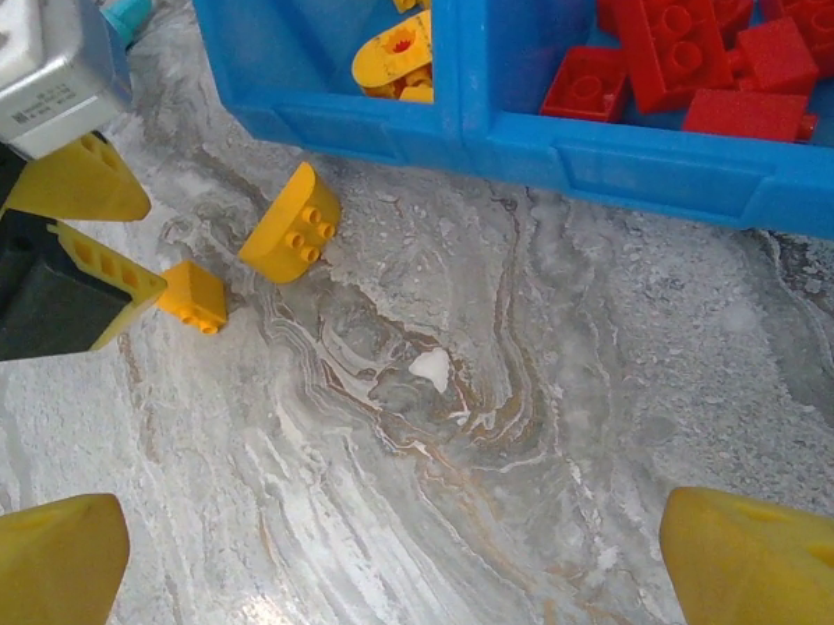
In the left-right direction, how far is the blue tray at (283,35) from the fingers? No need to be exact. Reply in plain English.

About 6 cm to the left, I think.

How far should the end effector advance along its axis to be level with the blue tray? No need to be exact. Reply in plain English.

28 cm more.

